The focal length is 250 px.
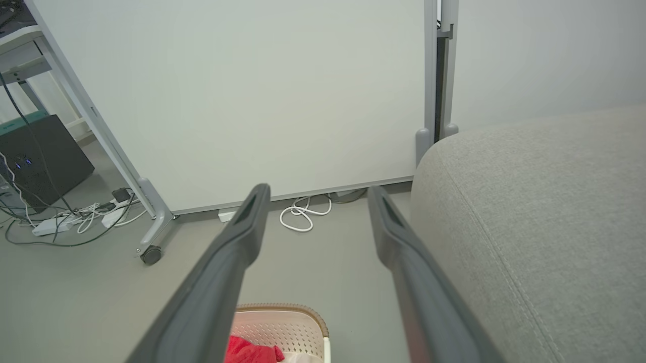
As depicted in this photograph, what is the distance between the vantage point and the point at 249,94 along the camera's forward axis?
2.221ft

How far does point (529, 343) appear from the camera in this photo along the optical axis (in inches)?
7.16

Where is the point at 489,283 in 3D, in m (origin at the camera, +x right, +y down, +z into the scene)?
(0.165, 0.102, 0.235)

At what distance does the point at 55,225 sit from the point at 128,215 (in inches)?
17.02

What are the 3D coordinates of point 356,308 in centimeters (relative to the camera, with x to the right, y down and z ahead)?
(8.0, 29.8, 56.2)

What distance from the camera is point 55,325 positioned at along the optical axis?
67.0cm

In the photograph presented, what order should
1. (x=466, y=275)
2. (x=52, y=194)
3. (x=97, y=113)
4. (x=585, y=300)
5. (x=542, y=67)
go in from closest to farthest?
(x=585, y=300) → (x=466, y=275) → (x=542, y=67) → (x=97, y=113) → (x=52, y=194)

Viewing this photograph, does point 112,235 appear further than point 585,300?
Yes

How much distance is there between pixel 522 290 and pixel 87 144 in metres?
3.436

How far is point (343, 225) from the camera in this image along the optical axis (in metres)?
0.793

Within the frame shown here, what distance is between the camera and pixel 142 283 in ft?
2.474

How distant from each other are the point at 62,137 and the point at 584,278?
8.146 ft

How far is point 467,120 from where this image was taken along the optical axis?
0.697m

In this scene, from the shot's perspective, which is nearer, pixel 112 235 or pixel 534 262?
pixel 534 262

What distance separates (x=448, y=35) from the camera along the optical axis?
58.0cm

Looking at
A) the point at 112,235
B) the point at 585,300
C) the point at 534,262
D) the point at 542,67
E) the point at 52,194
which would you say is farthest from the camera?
the point at 52,194

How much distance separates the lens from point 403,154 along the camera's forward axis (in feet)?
2.510

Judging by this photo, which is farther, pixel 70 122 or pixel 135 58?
pixel 70 122

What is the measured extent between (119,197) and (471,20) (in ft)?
5.219

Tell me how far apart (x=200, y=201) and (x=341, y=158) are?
1.785ft

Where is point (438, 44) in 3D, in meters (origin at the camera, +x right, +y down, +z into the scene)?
(0.293, -0.337, 0.601)

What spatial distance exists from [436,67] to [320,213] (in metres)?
0.563

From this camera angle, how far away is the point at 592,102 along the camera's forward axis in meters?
0.640
